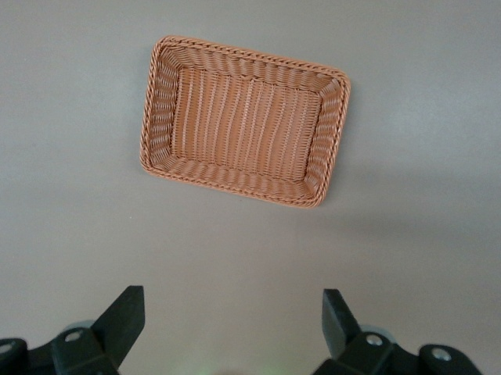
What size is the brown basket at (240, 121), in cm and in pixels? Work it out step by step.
Real span ≈ 34.3 cm
Edges: (146, 101), (338, 142)
Apparent span = √((338 − 146)² + (142 − 101)²) = 196 px
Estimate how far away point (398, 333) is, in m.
0.648
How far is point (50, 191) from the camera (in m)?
0.636
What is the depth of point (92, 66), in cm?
58.4
